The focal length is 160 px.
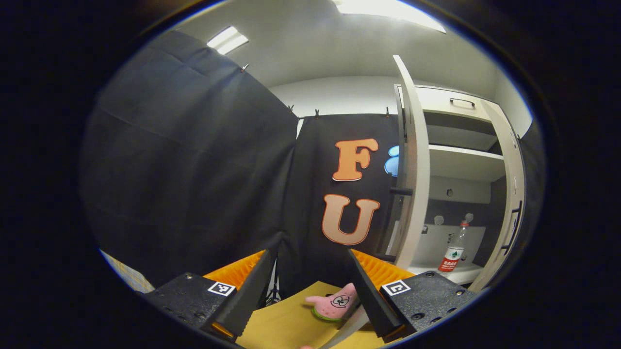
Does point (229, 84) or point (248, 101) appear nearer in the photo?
point (229, 84)

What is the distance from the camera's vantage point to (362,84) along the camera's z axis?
1645 millimetres

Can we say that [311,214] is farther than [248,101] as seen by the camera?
Yes

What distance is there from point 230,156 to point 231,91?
14.03 inches

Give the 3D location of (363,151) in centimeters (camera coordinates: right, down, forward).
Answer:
(33.0, -17.9, 91.0)

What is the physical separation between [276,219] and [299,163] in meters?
0.450

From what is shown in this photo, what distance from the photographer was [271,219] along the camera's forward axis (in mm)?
889

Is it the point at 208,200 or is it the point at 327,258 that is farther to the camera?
the point at 327,258

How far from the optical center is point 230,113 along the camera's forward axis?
1.891ft

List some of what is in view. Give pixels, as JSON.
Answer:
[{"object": "bottle", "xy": [453, 249]}, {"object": "pink plush toy", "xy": [335, 303]}, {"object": "table", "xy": [286, 329]}]

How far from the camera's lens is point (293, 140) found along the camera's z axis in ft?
3.568

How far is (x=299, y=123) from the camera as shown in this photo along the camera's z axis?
1.186 meters

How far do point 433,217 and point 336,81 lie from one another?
2220 mm

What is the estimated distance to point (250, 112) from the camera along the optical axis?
68.3cm

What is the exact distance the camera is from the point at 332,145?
101.5 cm

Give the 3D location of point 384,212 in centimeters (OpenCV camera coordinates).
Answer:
(41.6, 22.5, 78.2)

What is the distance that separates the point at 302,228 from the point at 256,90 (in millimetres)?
991

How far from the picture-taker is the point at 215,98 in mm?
481
